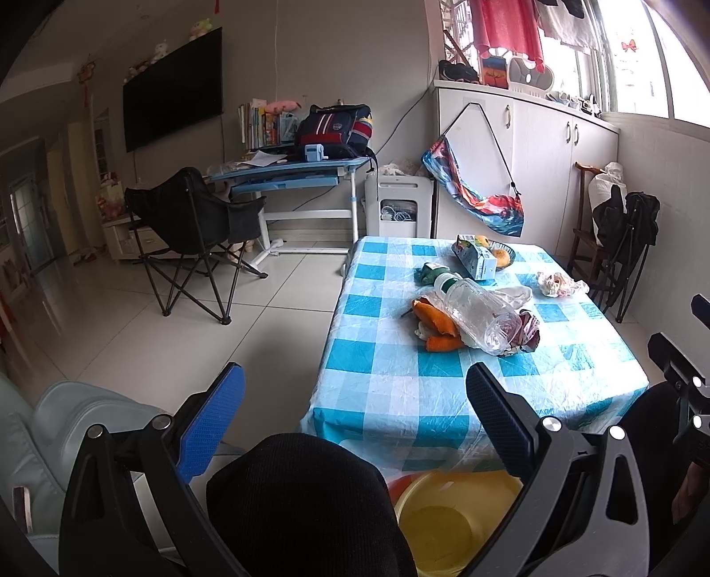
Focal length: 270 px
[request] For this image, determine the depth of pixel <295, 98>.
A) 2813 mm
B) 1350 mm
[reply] B)
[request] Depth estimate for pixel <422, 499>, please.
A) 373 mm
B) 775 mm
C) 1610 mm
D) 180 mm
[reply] A)
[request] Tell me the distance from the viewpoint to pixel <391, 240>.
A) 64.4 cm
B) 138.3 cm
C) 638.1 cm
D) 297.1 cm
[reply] A)
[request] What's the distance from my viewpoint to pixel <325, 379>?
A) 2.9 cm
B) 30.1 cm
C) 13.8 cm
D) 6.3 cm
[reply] B)
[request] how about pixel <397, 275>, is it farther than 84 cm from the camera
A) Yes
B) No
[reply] B)
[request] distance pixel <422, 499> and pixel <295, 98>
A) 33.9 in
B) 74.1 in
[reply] B)
